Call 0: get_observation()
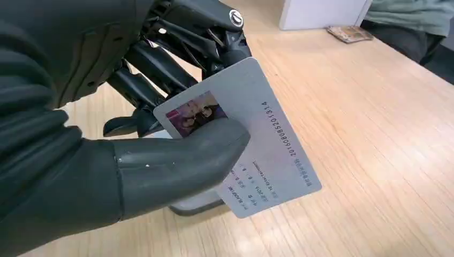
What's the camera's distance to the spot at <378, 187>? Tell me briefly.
Somewhere near 220 mm.

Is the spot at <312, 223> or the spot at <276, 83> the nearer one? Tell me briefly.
The spot at <312, 223> sits closer.

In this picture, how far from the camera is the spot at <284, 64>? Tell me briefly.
That's 354 mm.

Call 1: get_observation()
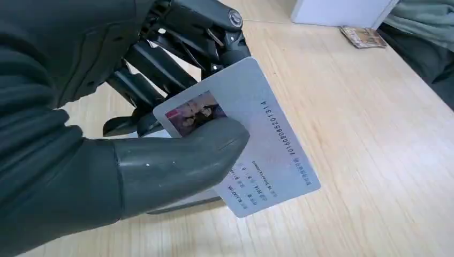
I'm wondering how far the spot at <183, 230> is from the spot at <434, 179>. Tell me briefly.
I get 291 mm.

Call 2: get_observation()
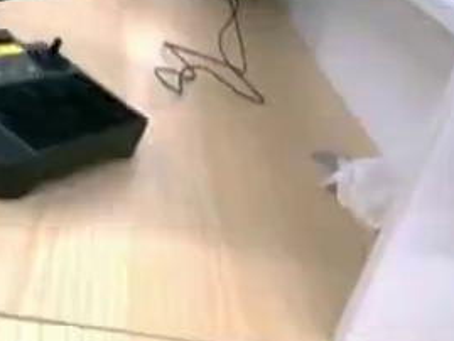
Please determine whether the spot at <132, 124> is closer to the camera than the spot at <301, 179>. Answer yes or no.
Yes

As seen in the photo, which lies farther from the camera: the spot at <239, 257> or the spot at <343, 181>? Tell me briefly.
Looks like the spot at <343, 181>.

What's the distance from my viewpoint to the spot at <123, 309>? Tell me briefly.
Roughly 476 mm.

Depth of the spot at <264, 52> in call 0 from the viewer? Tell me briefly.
371 mm or so.

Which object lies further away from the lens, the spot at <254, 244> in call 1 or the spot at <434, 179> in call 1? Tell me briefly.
I'd go with the spot at <434, 179> in call 1.

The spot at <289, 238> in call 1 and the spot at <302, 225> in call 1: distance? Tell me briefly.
It comes to 18 mm.

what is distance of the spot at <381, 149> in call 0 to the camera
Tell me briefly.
254 mm from the camera.

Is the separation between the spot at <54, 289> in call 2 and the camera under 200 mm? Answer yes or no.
No

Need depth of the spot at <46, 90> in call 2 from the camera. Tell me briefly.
644 mm, roughly.

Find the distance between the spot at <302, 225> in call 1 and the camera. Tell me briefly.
Its depth is about 203 mm.

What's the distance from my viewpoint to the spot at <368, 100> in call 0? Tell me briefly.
315 mm, roughly.

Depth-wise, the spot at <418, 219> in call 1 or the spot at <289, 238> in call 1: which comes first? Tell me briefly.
Looks like the spot at <289, 238> in call 1.

